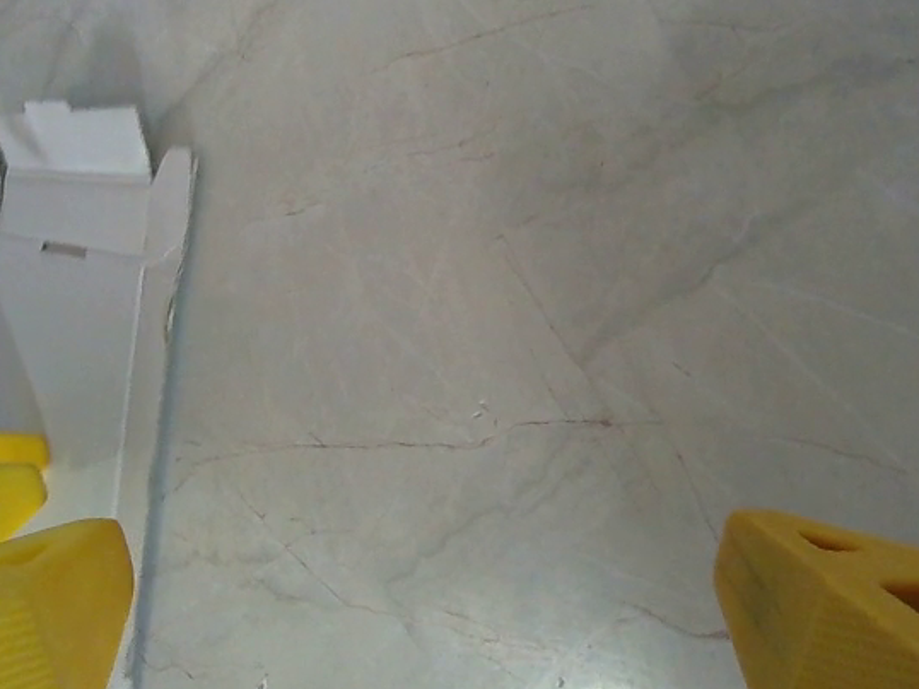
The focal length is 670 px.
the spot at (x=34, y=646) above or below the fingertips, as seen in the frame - below
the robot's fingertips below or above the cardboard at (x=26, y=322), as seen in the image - below
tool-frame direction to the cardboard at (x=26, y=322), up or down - down
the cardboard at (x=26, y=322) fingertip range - 12.2 in
